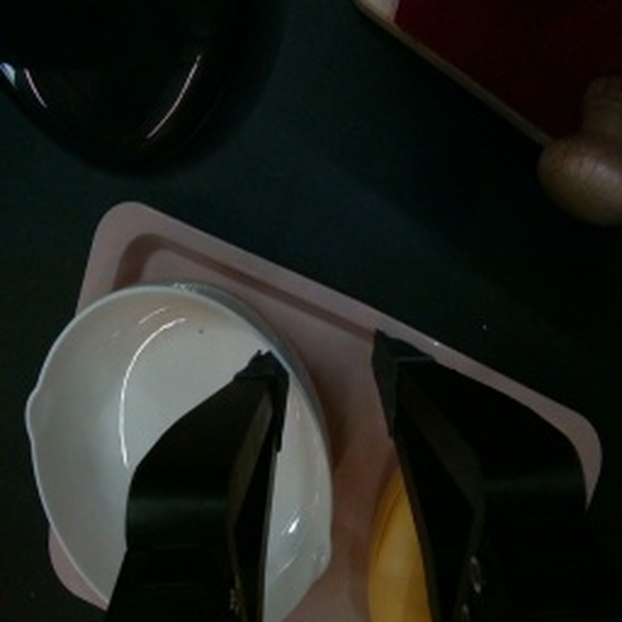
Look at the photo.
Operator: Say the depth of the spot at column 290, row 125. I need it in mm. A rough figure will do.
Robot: 163
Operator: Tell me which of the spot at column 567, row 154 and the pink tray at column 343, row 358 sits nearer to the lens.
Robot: spot at column 567, row 154
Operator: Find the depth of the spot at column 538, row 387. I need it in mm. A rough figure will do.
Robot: 168
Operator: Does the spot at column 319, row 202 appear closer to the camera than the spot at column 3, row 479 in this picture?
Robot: yes
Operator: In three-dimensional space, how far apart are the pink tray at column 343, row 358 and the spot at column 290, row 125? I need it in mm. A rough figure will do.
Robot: 80
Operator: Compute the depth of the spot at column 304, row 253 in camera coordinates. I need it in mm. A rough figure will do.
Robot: 170
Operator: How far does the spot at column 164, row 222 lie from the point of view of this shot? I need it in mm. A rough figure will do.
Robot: 168
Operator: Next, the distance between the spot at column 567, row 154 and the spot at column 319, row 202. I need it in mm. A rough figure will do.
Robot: 94
